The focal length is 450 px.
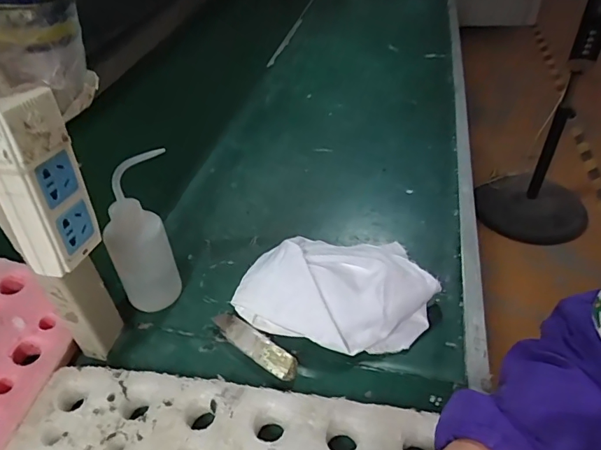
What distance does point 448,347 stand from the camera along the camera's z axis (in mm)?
461

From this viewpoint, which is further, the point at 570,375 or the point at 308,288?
the point at 308,288

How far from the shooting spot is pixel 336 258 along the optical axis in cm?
49.2

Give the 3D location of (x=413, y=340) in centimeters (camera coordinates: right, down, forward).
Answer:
(11.7, 12.0, 46.8)

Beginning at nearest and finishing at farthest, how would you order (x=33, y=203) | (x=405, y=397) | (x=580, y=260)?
(x=33, y=203)
(x=405, y=397)
(x=580, y=260)

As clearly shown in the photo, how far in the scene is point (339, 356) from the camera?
0.454 meters

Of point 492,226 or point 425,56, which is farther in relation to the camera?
point 492,226

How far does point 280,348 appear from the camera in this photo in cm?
45.9

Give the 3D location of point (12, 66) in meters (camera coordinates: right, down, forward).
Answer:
(-0.191, -0.105, 0.294)

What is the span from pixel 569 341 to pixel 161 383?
1.111ft

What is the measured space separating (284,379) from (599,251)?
5.224 ft

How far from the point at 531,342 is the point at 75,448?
37.9 cm

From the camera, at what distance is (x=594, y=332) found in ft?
1.080

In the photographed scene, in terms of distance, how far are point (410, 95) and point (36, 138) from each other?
2.490ft

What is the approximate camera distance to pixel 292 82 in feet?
3.150

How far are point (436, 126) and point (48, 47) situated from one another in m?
0.652

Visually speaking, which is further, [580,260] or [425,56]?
[580,260]

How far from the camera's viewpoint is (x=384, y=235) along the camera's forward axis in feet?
1.952

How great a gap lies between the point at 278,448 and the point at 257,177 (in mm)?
435

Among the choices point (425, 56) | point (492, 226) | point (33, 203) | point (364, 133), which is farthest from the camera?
point (492, 226)

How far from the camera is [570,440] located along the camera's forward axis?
0.289 meters

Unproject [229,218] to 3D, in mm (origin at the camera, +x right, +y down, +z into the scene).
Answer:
(-100, -9, 631)

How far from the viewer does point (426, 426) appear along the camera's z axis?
37.0cm
